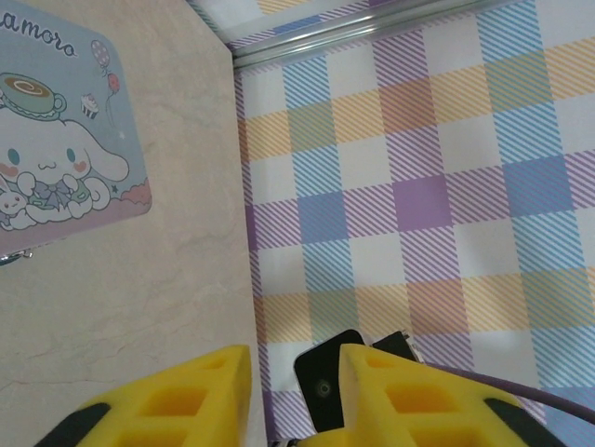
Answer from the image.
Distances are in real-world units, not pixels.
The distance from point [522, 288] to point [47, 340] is 24.5 in.
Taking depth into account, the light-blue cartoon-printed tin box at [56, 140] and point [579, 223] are 26.5 in apart.
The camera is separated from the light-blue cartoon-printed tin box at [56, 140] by 8.1 in.
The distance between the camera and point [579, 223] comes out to 21.8 in.
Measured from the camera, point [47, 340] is 10.4 in away.
